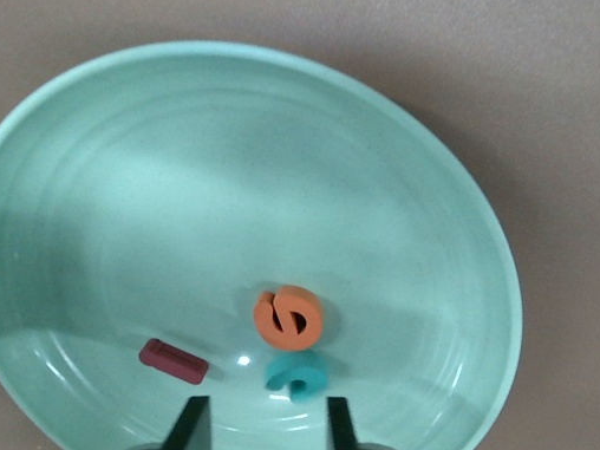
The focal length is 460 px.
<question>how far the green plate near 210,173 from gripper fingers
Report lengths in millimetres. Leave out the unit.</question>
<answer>91</answer>
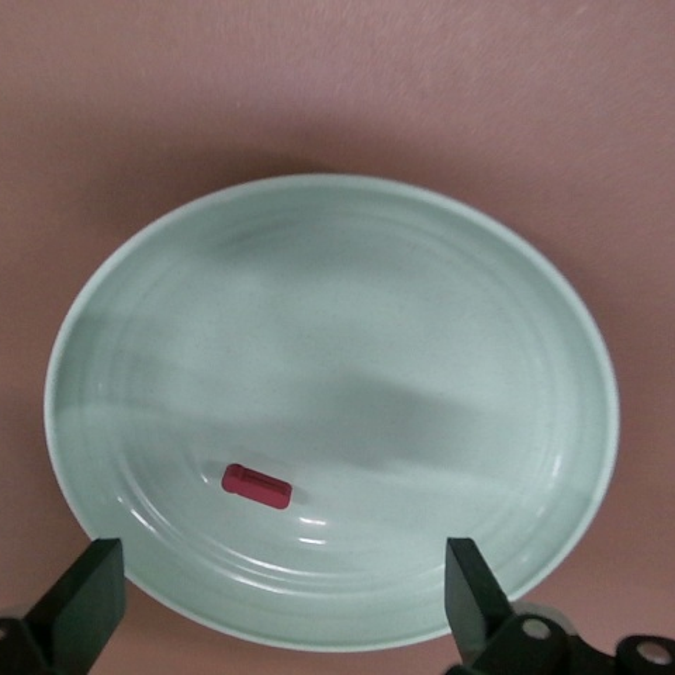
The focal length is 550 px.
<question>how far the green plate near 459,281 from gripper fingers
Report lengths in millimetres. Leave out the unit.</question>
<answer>103</answer>
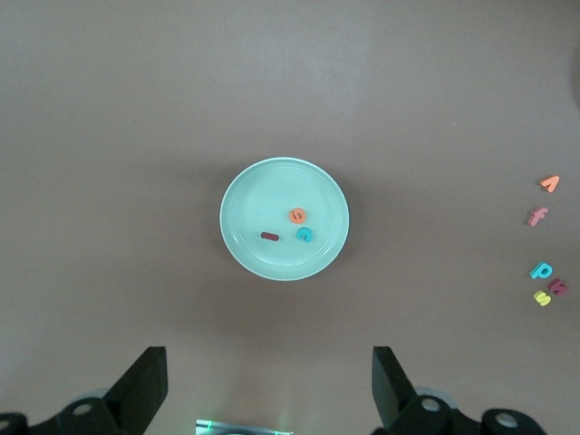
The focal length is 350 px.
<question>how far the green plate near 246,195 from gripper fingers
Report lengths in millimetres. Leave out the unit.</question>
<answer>403</answer>
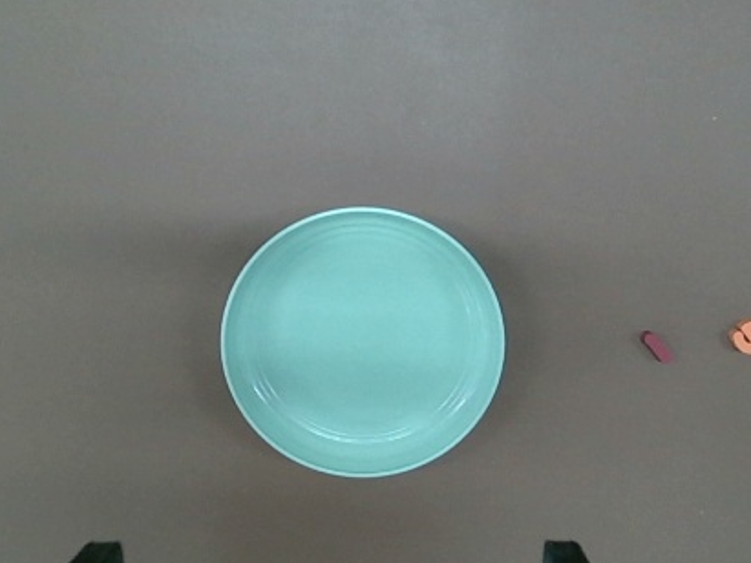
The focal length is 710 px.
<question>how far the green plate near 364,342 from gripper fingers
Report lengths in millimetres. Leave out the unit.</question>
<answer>354</answer>
